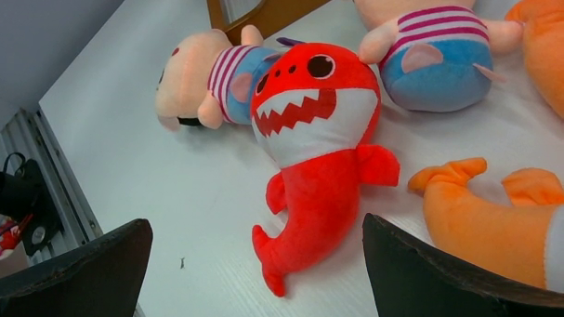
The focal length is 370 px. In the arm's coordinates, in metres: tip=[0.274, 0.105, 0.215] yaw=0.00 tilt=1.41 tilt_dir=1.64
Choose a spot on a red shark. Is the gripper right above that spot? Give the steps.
Red shark: pixel (315, 112)
Going straight down, the gripper lands at: (368, 305)
Error right in the picture ≈ 0.001 m
Error up in the picture ≈ 0.129 m
Picture right, in the arm's axes = (cos(yaw), sin(yaw)) = (cos(0.00), sin(0.00)) = (1.000, 0.000)
Picture up, in the arm's axes = (-sin(yaw), cos(yaw)) = (0.000, 1.000)
Move = error right × picture right + error up × picture up = 0.001 × (1.000, 0.000) + 0.129 × (0.000, 1.000) = (0.001, 0.129) m
Goal = tip + move = (0.274, 0.105) + (0.001, 0.129) = (0.275, 0.234) m
Length of the move = √(0.001² + 0.129²) = 0.129 m
Lined up (within 0.02 m)? 0.129 ≥ 0.02, so no
